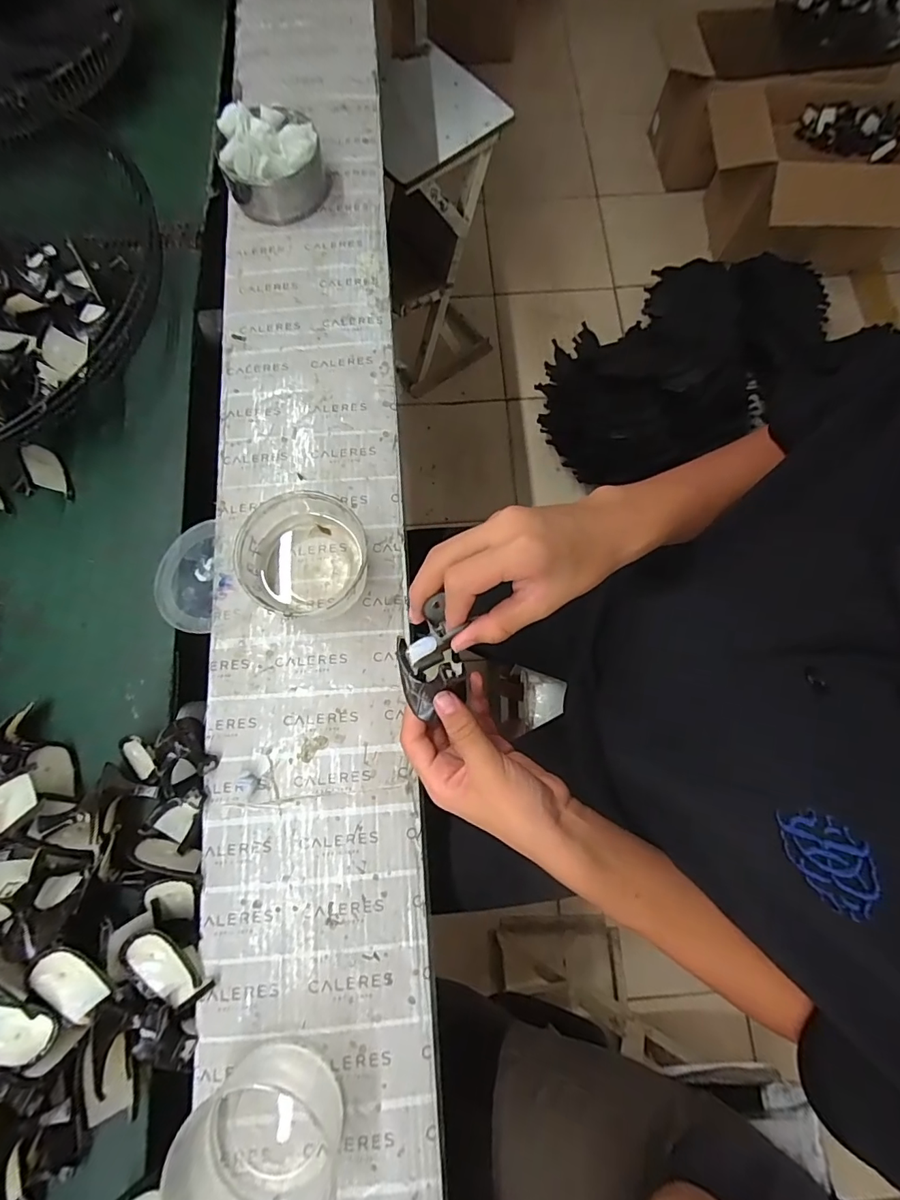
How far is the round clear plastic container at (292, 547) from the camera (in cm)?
47.3
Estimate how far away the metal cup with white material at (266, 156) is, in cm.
58.9
